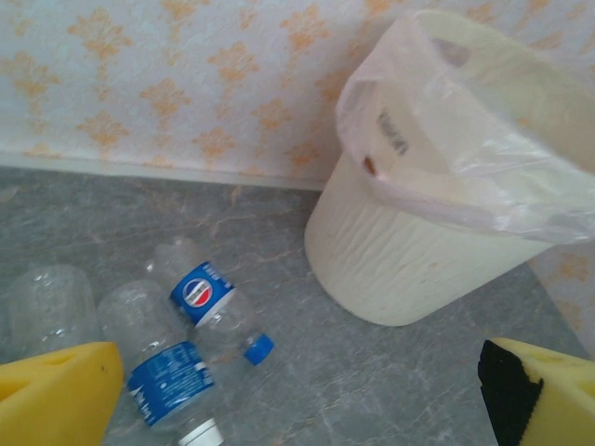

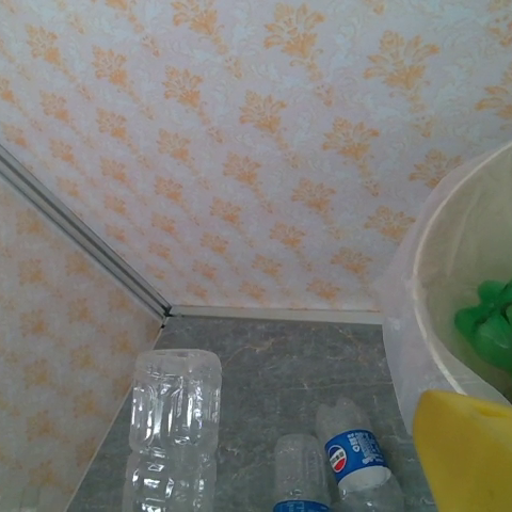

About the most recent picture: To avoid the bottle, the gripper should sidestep left.
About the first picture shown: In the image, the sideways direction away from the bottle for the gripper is right.
